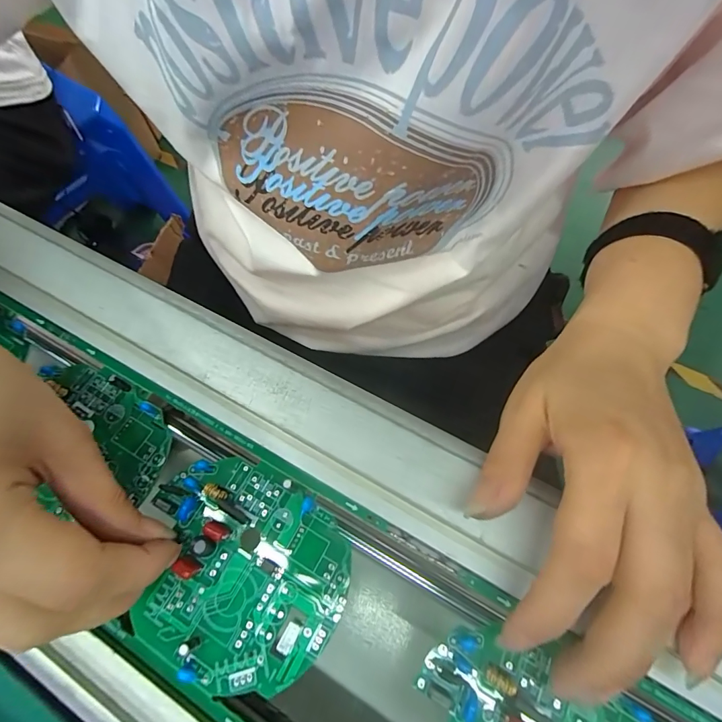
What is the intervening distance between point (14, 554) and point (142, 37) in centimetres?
22.8

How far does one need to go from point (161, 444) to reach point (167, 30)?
0.616ft

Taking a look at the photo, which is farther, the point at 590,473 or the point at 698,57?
the point at 698,57

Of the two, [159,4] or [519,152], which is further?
[519,152]

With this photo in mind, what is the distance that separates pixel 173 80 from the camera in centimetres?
19.6

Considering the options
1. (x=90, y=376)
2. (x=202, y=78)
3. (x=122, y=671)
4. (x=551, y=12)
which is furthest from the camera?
(x=90, y=376)

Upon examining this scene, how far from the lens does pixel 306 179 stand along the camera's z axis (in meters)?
0.21

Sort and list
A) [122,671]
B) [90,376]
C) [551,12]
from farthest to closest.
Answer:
[90,376], [122,671], [551,12]

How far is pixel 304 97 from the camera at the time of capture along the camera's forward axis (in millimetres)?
190

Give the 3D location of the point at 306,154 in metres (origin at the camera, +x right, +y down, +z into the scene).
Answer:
(-0.028, -0.106, 0.208)

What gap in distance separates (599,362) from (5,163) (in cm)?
81.1

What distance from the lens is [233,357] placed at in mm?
210

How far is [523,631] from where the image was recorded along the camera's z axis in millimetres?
145

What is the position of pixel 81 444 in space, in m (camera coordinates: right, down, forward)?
(-0.106, 0.031, 0.153)

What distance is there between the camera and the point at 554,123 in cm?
18.8

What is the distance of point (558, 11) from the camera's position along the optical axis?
13.5cm

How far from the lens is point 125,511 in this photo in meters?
0.16

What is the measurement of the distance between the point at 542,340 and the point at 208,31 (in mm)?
423

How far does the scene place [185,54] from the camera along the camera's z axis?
0.18m

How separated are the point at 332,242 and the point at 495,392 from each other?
1.093ft

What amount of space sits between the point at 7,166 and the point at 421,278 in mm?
695

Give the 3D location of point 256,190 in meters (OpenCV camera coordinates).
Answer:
(-0.060, -0.098, 0.232)
